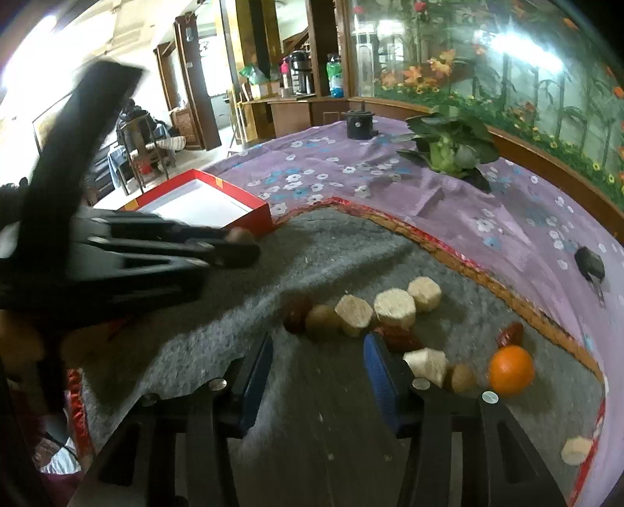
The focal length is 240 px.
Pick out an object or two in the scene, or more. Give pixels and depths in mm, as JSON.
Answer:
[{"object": "brown fruit", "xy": [323, 322], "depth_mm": 147}, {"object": "orange", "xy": [511, 369], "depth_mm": 99}, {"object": "red box", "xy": [250, 217], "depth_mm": 218}]

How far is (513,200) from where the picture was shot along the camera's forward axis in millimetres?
272

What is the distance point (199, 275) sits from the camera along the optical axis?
3.57 inches

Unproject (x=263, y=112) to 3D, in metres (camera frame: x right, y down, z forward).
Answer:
(-0.464, -1.500, 1.786)

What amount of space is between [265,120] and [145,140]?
1681 mm

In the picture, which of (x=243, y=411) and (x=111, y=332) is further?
(x=111, y=332)

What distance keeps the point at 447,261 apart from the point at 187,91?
398.7cm

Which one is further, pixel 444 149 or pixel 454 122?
pixel 444 149

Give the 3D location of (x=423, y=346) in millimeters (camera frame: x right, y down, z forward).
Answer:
(73, 46, 145)

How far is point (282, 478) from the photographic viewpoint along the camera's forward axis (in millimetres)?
99

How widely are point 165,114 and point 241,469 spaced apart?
520.7 cm

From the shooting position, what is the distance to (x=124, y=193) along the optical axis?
253.4cm

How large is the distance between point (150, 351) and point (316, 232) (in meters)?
0.185

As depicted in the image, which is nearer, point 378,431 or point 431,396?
point 431,396

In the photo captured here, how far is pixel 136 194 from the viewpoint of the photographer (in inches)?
94.40

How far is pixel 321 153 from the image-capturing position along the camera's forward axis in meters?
0.401

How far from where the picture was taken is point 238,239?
0.160 m

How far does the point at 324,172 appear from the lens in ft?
1.125
